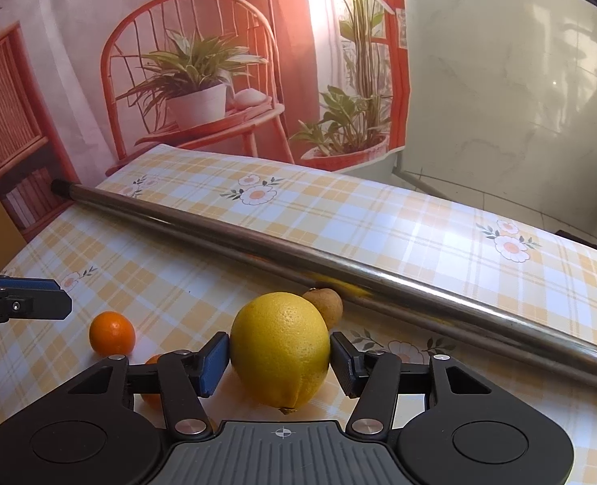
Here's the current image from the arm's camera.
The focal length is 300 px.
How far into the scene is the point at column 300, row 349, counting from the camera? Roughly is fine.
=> From the lens, the point at column 300, row 349 is about 12cm away.
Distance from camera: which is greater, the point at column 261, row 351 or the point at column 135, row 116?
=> Of the point at column 261, row 351 and the point at column 135, row 116, the more remote from the camera is the point at column 135, row 116.
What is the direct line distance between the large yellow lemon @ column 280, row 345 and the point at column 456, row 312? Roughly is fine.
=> The distance of the large yellow lemon @ column 280, row 345 from the point at column 456, row 312 is about 11cm.
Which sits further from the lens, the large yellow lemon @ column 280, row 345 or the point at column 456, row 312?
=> From the camera's viewpoint, the farther of the point at column 456, row 312 and the large yellow lemon @ column 280, row 345 is the point at column 456, row 312.
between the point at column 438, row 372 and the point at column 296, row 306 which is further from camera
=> Comparing the point at column 296, row 306 and the point at column 438, row 372, the more distant object is the point at column 296, row 306.
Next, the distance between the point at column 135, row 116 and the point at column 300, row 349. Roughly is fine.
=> Measured point to point, the point at column 135, row 116 and the point at column 300, row 349 are 63cm apart.
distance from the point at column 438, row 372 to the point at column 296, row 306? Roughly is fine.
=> In the real scene, the point at column 438, row 372 and the point at column 296, row 306 are separated by 7cm, point to point.
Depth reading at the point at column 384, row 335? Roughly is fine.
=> The distance from the camera to the point at column 384, row 335 is 18cm.
